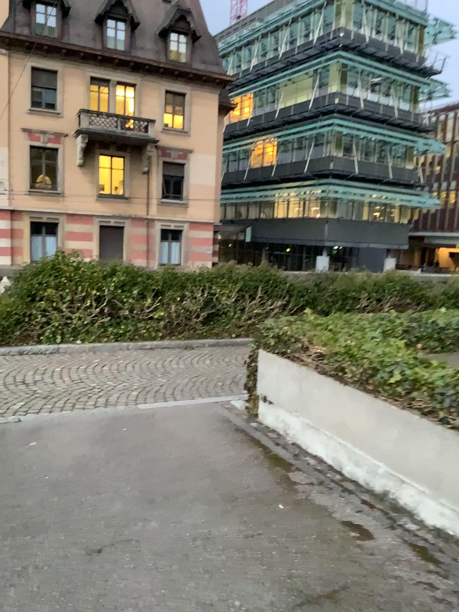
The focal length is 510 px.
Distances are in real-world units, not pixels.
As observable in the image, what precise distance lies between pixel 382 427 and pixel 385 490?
1.33 feet

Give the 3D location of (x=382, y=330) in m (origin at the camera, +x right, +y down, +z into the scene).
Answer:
(1.28, 0.25, 4.22)

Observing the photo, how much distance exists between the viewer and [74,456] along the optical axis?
374 centimetres

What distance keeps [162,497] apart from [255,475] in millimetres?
716

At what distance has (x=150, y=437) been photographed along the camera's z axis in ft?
13.7

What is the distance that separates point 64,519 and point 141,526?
0.45m

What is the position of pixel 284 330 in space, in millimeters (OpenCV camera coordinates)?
(486, 266, 4414)

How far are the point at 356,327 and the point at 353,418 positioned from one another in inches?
39.1

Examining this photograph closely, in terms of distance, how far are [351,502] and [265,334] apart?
169cm

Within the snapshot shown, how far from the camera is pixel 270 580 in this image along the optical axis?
2.39 metres

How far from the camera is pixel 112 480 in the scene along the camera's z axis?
11.1 feet

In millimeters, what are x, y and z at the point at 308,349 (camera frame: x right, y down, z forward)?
(639, 398, 4062)

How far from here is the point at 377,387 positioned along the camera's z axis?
11.0 ft

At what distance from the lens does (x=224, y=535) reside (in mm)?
2760

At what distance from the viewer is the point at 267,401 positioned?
451cm

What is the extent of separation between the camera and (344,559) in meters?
2.58

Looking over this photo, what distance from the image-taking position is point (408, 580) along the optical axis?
2439 mm
